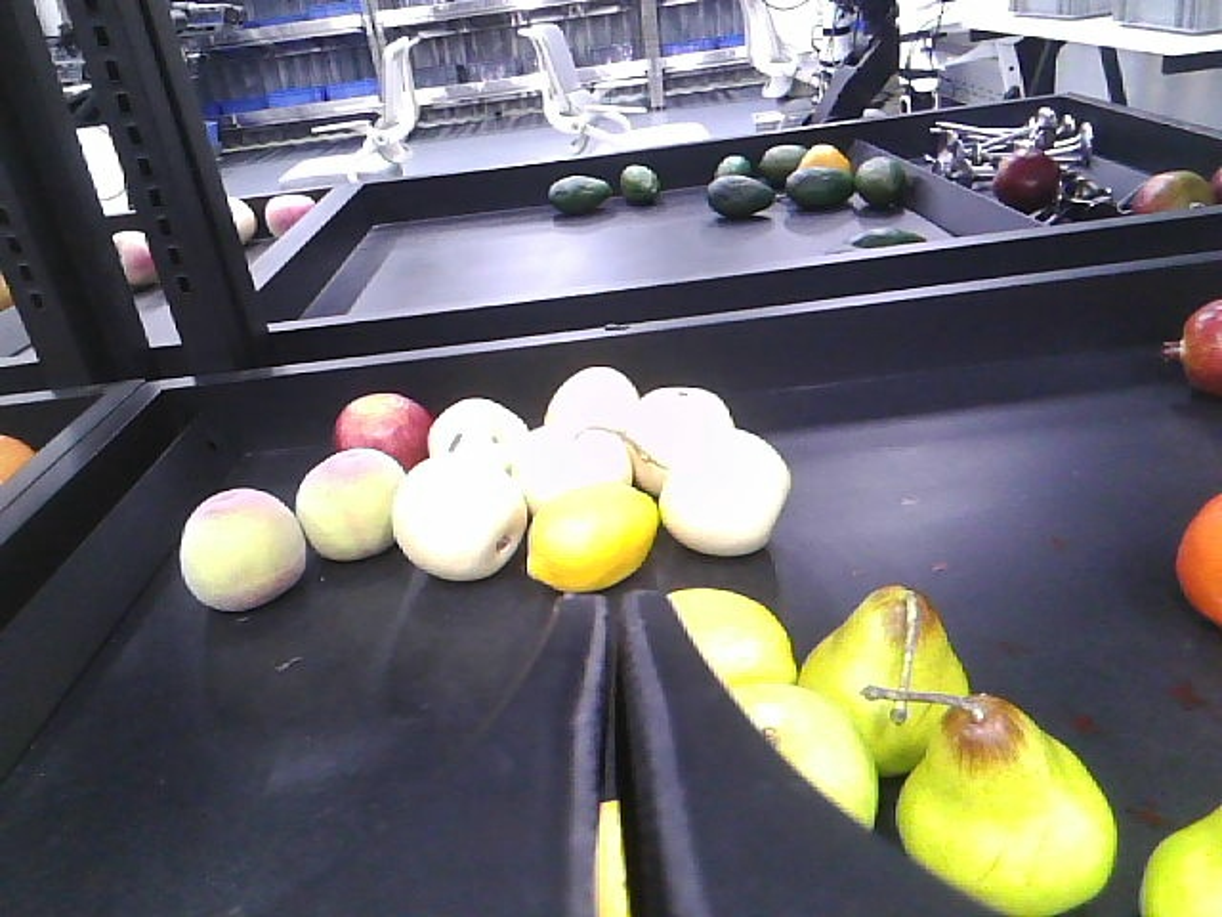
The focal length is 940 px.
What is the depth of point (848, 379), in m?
0.83
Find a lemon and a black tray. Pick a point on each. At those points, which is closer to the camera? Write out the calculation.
Lemon: at (592, 533), depth ~ 57.1 cm
Black tray: at (344, 726), depth ~ 51.6 cm
Depths: 51.6 < 57.1
Closer: black tray
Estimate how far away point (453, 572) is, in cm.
60.7
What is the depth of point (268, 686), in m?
0.55
